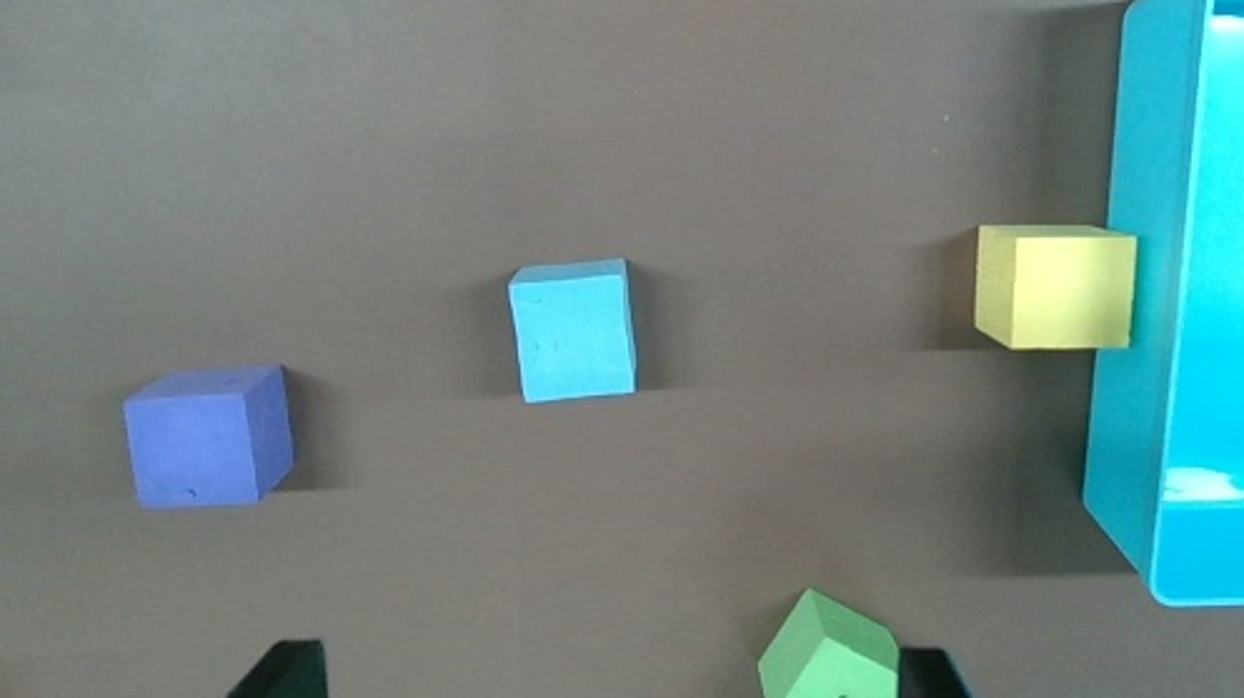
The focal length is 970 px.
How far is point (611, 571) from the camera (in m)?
0.580
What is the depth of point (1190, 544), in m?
0.542
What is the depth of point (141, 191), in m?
0.525
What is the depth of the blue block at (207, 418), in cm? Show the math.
Physical size ≈ 7.3 cm
Endpoints: (204, 370), (214, 505)
Size in the image = √((214 − 204)² + (505 − 370)²) = 135 px
Distance from the camera = focal length × physical size / size in the image = 970 × 7.3 / 135 = 52.5 cm
